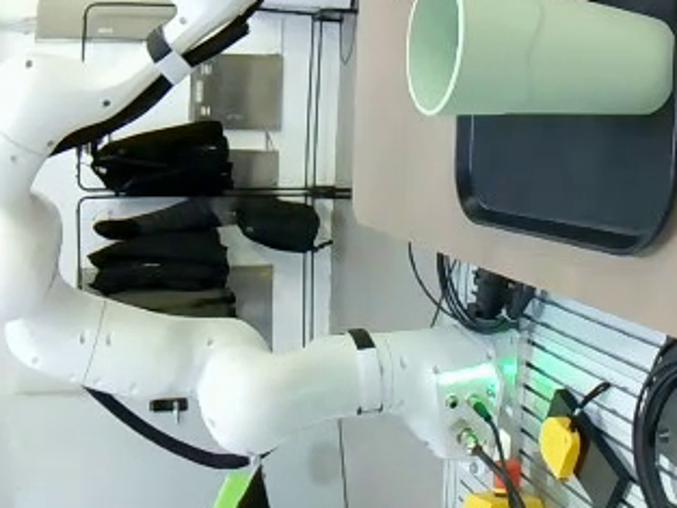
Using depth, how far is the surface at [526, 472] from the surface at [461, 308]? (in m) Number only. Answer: 0.238
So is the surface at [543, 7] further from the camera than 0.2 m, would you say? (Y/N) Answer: Y.
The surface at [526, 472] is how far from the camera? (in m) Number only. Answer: 0.937
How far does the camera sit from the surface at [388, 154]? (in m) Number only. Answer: 1.019
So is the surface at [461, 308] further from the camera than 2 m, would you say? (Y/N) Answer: N.
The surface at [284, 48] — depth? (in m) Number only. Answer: 4.290
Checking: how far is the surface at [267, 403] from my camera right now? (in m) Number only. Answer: 0.934
